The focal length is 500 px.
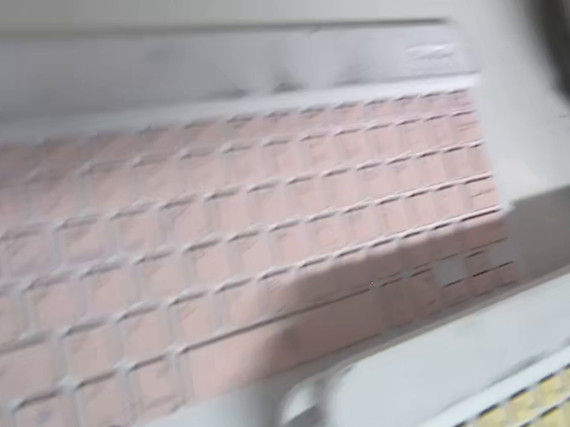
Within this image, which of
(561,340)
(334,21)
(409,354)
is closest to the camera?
(409,354)

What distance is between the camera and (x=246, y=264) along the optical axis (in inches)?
7.80

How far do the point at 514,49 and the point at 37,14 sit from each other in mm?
235

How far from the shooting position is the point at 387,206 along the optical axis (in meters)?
0.224

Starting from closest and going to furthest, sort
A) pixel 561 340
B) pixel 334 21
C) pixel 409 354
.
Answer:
pixel 409 354
pixel 561 340
pixel 334 21

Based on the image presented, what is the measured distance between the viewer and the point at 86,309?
18.1 centimetres

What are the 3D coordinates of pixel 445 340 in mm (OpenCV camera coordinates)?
(61, 45, 184)

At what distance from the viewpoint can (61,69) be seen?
0.190 m

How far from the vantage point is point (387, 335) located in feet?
0.715

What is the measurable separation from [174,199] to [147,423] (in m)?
0.072

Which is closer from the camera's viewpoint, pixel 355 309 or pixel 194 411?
pixel 194 411

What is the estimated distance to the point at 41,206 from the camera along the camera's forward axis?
182 mm

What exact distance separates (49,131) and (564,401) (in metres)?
0.218

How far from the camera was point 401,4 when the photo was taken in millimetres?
245

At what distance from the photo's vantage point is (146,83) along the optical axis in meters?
0.197

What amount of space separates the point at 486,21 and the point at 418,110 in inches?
3.13

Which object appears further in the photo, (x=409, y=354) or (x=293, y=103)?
(x=293, y=103)

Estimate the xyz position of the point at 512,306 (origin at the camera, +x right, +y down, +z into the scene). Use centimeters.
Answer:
(9.5, 3.6, 19.6)

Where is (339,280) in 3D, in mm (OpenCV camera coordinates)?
(25, 26, 212)

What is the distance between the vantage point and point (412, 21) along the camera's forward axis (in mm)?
247

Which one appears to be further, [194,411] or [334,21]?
[334,21]

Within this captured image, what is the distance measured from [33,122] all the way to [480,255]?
194 mm

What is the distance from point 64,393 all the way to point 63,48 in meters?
0.109
